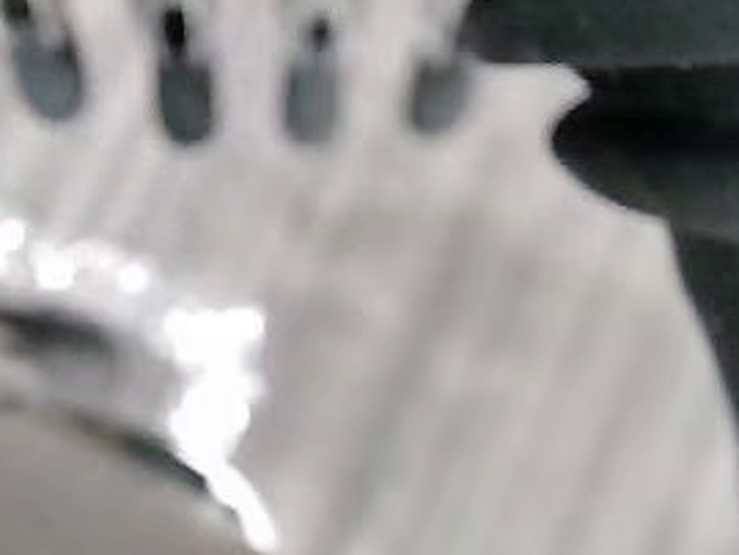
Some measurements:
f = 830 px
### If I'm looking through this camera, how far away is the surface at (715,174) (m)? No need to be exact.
0.07

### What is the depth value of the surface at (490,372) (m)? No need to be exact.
0.69

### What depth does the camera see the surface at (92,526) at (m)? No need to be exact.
0.18

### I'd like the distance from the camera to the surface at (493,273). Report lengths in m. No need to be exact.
0.69

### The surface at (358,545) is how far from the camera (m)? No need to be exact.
0.66

